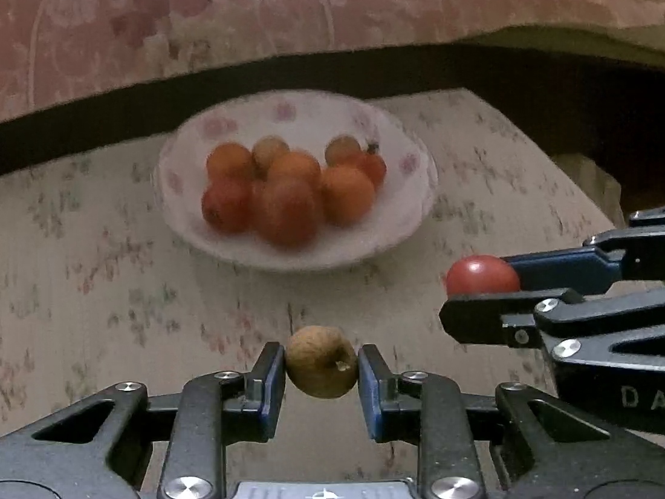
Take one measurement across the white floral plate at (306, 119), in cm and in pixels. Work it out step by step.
Actual size ≈ 17.6 cm
Edges: (155, 181), (437, 181)
Apparent size = 437 − 155 = 282 px
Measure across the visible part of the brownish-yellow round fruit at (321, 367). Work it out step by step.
Actual size ≈ 2.4 cm
Edges: (321, 326), (321, 398)
Apparent size = 398 − 326 = 72 px
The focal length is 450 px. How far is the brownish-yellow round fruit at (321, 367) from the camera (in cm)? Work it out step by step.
Depth = focal length × actual size / apparent size = 450 × 2.4 / 72 = 15.0 cm
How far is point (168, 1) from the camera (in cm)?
28.9
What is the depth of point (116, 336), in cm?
22.3
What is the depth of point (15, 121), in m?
0.29
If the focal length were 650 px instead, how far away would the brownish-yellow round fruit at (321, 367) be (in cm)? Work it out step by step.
Depth = focal length × actual size / apparent size = 650 × 2.4 / 72 = 21.7 cm
